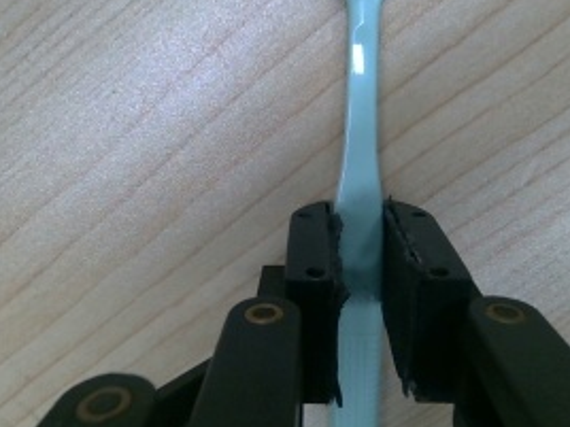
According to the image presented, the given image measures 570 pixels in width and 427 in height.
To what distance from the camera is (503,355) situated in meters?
0.06

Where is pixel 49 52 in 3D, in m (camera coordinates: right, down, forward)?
(-0.050, -0.035, 0.102)

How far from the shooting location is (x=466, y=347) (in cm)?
7.0

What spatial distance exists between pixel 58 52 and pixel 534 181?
0.358ft

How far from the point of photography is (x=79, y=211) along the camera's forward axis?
0.11 m

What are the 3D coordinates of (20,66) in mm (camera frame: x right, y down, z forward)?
(-57, -32, 103)

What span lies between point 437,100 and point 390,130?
12 millimetres

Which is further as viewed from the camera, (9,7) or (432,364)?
(9,7)

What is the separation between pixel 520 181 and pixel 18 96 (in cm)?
11.4

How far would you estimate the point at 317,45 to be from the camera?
98 millimetres

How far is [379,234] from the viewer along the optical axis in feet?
0.29

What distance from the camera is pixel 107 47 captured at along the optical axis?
0.10 meters

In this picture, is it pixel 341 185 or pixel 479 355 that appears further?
pixel 341 185

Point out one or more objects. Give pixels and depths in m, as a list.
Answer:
- pale blue toothbrush (360, 120): 0.100 m

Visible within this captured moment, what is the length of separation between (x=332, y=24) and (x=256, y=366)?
2.79 inches

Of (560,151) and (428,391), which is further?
(560,151)

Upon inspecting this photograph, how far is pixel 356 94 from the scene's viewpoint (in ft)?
0.32

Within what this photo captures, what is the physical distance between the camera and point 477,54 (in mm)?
96
